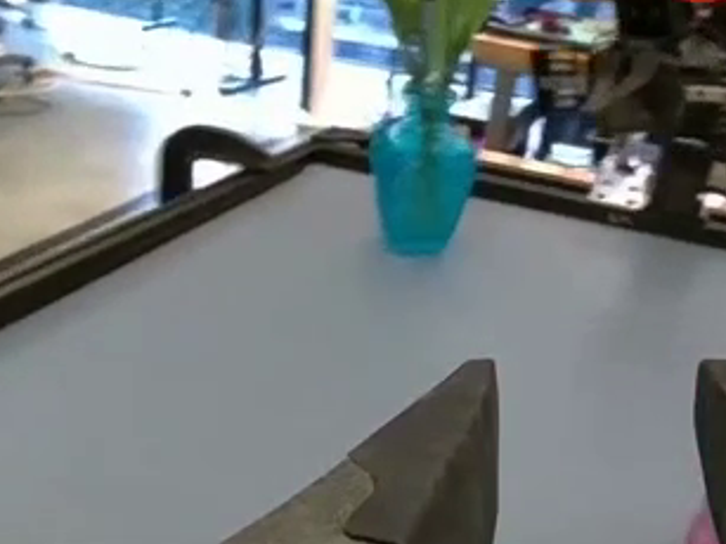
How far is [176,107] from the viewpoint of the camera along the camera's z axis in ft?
14.550

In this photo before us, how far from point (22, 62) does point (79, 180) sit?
151.0cm

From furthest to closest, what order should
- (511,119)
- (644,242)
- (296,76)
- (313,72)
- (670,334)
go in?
(296,76)
(313,72)
(511,119)
(644,242)
(670,334)

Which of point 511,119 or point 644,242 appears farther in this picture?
point 511,119

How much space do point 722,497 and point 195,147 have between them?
2.234 feet

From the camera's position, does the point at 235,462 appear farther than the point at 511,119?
No

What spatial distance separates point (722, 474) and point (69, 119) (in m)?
4.287

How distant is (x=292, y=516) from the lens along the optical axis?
6.7 centimetres

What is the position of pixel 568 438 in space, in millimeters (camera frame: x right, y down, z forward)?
(110, 90, 399)

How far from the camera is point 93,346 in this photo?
46.1 cm

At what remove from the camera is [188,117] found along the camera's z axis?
4.300m

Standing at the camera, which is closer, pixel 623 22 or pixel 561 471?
pixel 561 471

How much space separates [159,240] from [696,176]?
18.62 inches

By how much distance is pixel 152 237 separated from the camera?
585 mm

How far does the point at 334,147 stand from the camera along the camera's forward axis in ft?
2.691

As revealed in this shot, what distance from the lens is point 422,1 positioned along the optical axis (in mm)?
544

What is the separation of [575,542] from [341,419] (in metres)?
0.137

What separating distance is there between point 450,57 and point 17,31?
5.151 meters

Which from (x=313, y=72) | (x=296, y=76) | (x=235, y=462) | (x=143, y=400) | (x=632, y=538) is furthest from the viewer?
(x=296, y=76)

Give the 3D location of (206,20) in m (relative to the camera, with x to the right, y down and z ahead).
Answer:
(-0.919, -1.544, 4.969)

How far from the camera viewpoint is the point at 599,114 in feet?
1.747

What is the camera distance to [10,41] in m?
4.921

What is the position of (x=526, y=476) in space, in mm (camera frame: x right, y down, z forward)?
(81, 101, 371)
